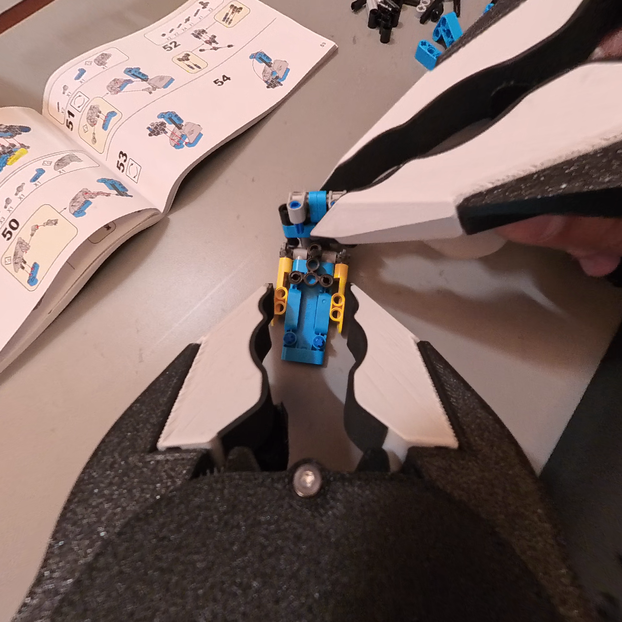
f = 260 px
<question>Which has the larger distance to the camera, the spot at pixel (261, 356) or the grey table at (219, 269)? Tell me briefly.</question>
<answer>My answer is the grey table at (219, 269).</answer>
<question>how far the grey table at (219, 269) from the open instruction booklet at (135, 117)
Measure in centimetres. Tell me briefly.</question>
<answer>Close to 12 cm.</answer>
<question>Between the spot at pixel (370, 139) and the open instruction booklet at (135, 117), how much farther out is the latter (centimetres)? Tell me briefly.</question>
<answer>7 cm farther.</answer>
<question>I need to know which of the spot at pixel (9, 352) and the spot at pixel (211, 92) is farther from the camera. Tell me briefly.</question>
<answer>It's the spot at pixel (211, 92).</answer>
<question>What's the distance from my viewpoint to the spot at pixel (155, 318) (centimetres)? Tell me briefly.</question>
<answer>About 16 cm from the camera.</answer>
